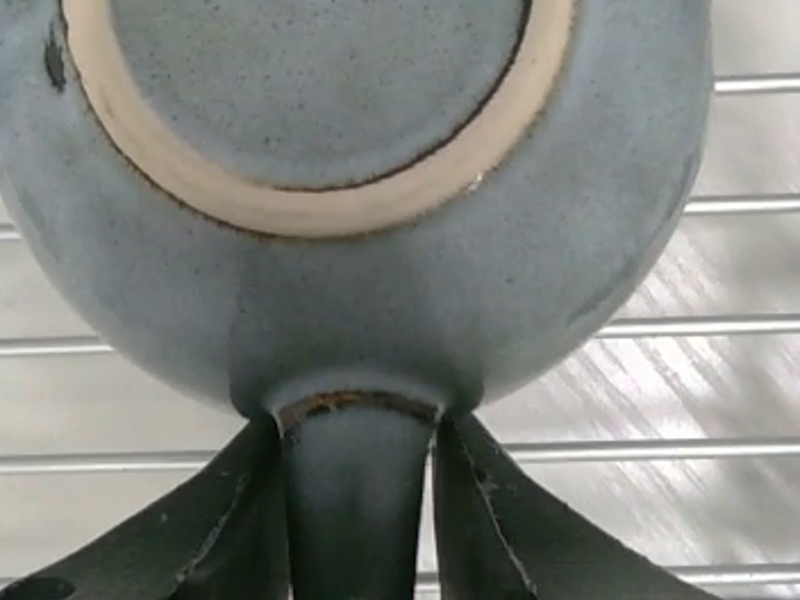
In photo terms, if a rope tied to the dish rack at (796, 296) is pulled rightwards, does the dish rack at (796, 296) move toward the centre or away from the centre?
Away from the centre.
Which side, left or right, should the arm veer to deliberately nudge the dish rack at (796, 296)?
Right.
